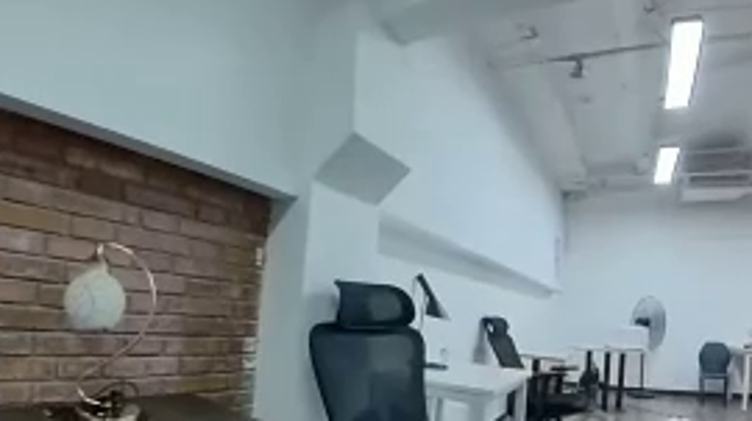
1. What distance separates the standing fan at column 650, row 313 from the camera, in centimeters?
491.7
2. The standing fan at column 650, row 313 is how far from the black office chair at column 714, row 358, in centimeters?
106.4
